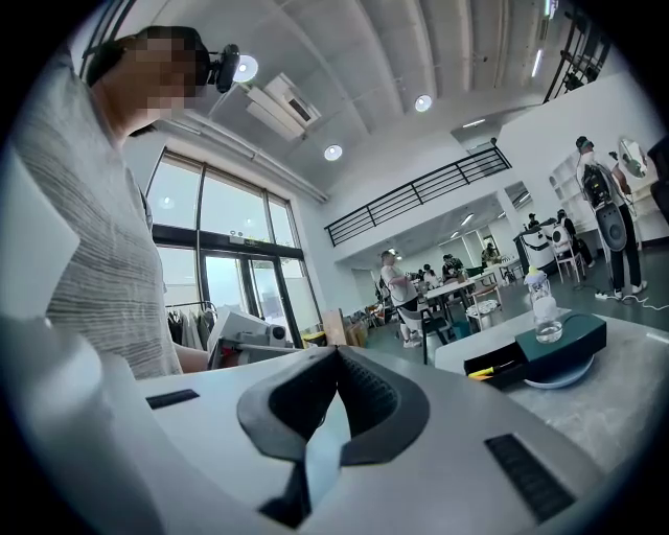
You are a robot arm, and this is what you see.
In camera coordinates, the spot at pixel <427, 221> has a depth of 3.73 meters.
As far as I can tell, the spot at pixel <254, 229> is 3.00 meters from the camera.
Taking depth into account, the spot at pixel <204, 331> and the spot at pixel <427, 221> are 4.89 meters apart.
Of the spot at pixel <273, 165> and the spot at pixel <235, 219>, the one with the larger depth is the spot at pixel <273, 165>.
The vector from the spot at pixel <235, 219> to the spot at pixel <254, 229> has a length of 0.43 meters.
The depth of the spot at pixel <314, 343> is 2.81 meters.
From the viewpoint of this photo, the spot at pixel <201, 194> is 2.07 meters away.
